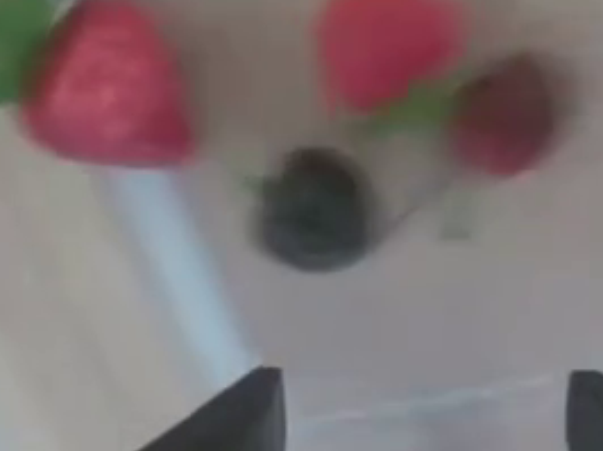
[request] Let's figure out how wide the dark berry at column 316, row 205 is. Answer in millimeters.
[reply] 26 mm
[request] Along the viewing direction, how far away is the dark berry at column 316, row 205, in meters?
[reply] 0.157 m
